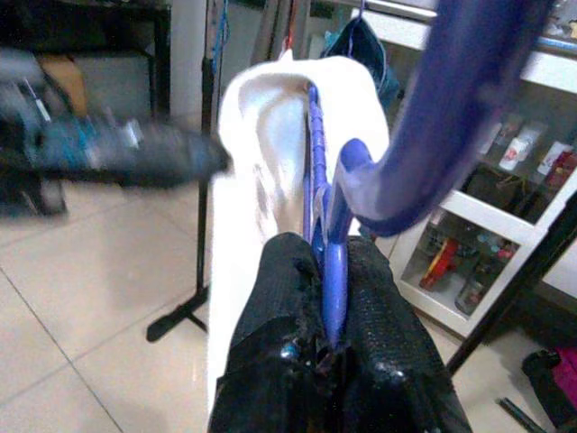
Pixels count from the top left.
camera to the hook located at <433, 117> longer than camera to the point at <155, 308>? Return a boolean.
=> False
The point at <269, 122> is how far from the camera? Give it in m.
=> 0.171 metres
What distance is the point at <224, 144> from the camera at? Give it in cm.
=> 15.3 centimetres
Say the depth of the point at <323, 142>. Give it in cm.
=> 14.8 centimetres
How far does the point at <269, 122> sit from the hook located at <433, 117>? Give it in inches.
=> 5.2 inches
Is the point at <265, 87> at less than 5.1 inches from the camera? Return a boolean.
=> False
